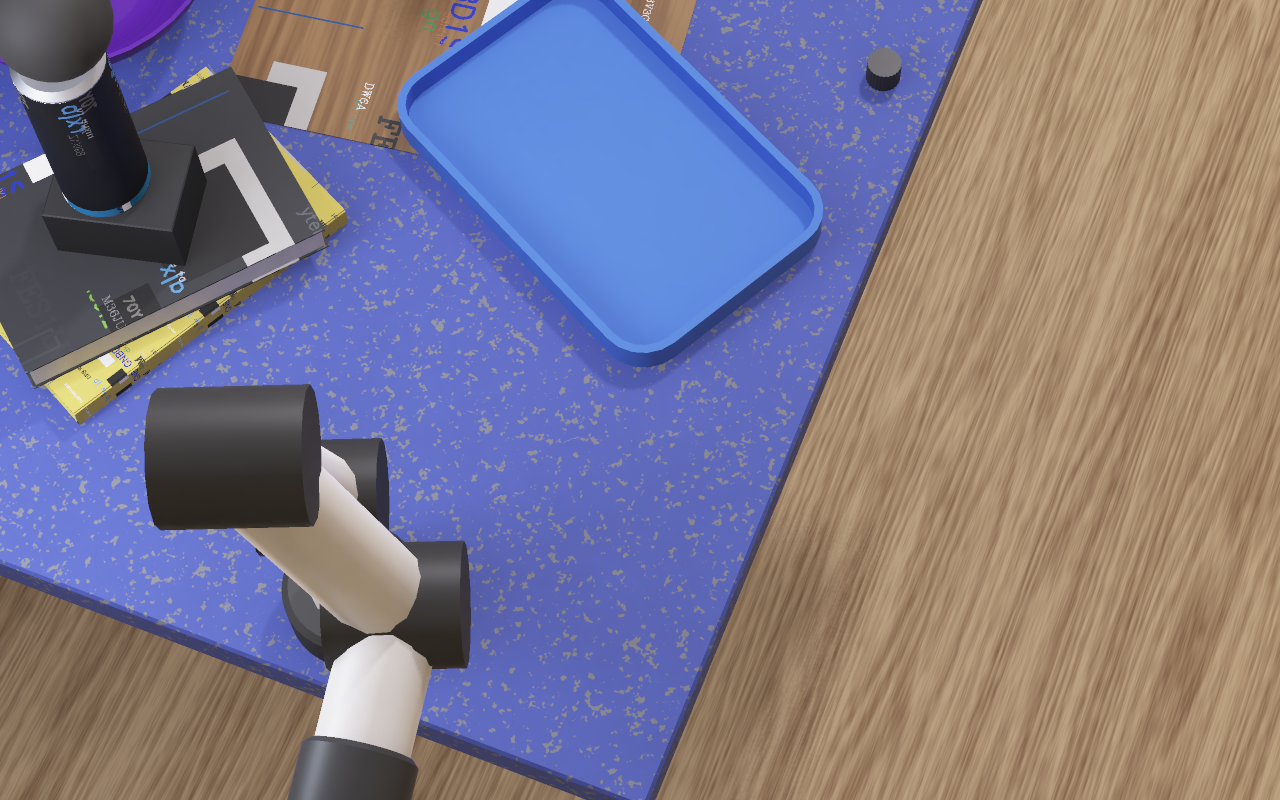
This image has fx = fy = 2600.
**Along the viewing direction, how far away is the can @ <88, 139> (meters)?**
1.45 meters

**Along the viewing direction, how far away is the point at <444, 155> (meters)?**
1.63 meters

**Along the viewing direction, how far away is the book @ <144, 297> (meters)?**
1.55 meters

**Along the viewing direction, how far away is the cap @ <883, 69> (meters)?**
1.63 meters

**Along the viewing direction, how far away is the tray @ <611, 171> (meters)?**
1.62 meters

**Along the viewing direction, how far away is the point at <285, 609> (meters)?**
1.47 meters

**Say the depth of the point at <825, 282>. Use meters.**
1.59 meters

